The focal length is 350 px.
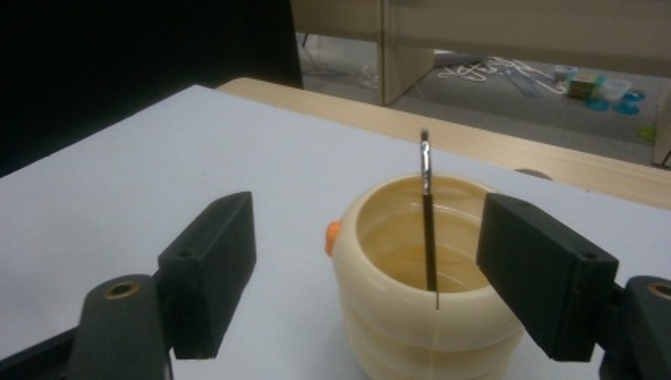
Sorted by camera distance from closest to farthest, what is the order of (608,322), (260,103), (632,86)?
(608,322)
(260,103)
(632,86)

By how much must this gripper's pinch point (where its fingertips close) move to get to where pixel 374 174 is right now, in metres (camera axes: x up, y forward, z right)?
(0.022, 0.248, 0.032)

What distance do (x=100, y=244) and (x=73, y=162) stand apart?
18.6cm

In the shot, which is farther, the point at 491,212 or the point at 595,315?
the point at 491,212

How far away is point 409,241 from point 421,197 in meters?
0.03

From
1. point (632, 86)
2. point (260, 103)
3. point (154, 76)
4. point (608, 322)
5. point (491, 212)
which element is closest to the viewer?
point (608, 322)

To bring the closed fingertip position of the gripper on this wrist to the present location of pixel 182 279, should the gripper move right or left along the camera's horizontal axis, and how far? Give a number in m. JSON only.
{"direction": "left", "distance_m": 0.038}

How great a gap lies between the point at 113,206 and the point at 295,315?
24.8 centimetres

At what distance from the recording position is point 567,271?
0.07 meters

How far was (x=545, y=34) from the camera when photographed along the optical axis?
3.986ft

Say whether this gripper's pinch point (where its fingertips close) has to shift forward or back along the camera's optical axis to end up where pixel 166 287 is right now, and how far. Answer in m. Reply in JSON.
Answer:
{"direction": "back", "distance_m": 0.045}

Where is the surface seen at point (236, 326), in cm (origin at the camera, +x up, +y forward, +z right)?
(-9.8, 24.5, -7.0)

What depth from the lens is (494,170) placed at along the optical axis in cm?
34.8

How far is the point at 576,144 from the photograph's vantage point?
1.41 metres

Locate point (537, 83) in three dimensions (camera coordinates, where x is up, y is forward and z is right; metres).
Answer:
(0.577, 1.847, 1.093)

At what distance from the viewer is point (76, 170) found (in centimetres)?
42.4

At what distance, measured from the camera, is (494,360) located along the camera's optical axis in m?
0.16

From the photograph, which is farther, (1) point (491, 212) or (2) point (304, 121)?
(2) point (304, 121)

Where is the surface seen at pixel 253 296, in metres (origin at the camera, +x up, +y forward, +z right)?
(-0.082, 0.263, -0.062)

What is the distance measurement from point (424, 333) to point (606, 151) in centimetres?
163.1

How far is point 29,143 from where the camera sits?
0.73m

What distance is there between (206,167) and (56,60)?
0.59 meters

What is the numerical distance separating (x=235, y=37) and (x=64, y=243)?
3.105 ft

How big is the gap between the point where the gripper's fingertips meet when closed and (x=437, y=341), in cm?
7.2

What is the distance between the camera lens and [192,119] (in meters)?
0.50

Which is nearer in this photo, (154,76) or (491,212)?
(491,212)

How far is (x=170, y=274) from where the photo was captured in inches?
2.62
